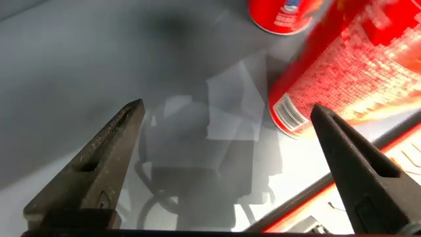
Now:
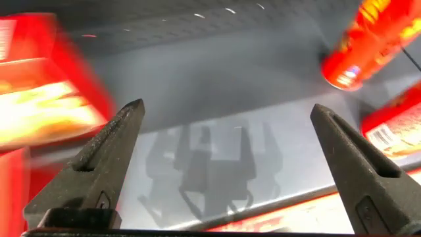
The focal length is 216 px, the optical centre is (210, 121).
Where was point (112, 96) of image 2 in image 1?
out of view
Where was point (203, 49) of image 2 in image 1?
[49, 21]
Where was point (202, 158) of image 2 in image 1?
hidden
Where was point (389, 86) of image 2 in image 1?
hidden
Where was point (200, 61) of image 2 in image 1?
[47, 46]
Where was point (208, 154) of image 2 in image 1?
hidden
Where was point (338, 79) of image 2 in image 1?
[274, 22]
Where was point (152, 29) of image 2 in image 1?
out of view
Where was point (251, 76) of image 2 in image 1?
[138, 51]
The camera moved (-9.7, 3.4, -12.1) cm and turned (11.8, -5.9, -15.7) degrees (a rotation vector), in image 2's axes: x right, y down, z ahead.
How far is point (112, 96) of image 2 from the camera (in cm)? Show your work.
Match in image 1: out of view, so can't triangulate
Depth ≈ 31.1 cm
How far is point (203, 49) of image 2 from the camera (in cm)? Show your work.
Match in image 1: (49, 21)
Lens distortion: small
Without the rotation = (49, 21) rotated by (-11.8, 5.9, 15.7) degrees = (114, 44)
Shift in x = 114 - 203 = -89 px
Pixels from centre = 114 - 210 = -96 px
Depth = (focal length · move right - pixels from centre · move ahead) / shift = (216 · (-9.7) - (-96) · (-12.1)) / (-89) = (-2095.2 - 1161.6) / (-89) = -3256.8 / (-89) = 36.6 cm
